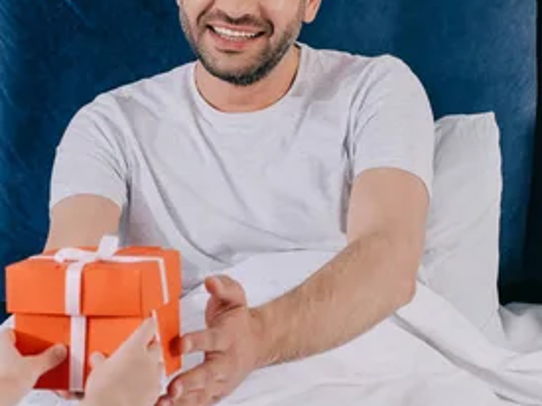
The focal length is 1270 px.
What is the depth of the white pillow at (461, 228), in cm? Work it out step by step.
Edge pixels: (489, 112), (492, 341)
Actual size ≈ 33.8 cm
Apparent size = √((492 − 489)² + (341 − 112)²) = 229 px
Depth = focal length × actual size / apparent size = 1270 × 33.8 / 229 = 187.4 cm
